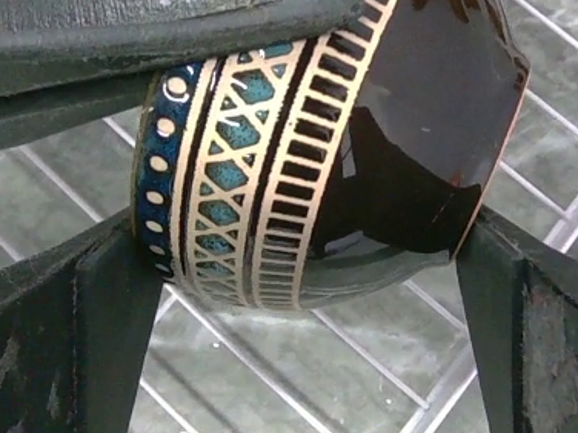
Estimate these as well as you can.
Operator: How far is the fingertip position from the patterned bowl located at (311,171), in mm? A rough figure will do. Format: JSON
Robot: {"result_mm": 47}
